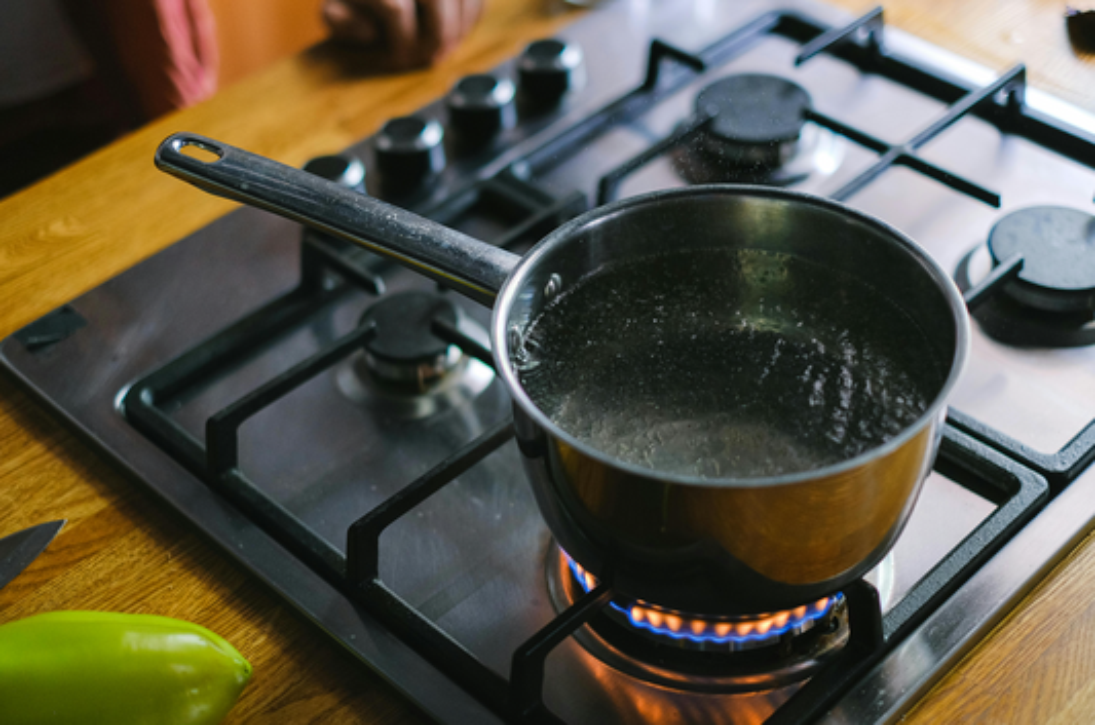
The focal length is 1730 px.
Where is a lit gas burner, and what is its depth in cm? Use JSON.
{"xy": [705, 639], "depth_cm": 61.3}
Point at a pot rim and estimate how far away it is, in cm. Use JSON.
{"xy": [726, 189], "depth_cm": 63.1}
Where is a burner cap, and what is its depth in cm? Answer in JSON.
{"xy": [754, 109], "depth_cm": 83.5}
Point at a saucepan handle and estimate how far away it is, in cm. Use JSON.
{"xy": [337, 212], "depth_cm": 63.7}
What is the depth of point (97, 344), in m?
0.765
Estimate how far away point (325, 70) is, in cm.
92.6
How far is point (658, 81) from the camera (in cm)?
89.7
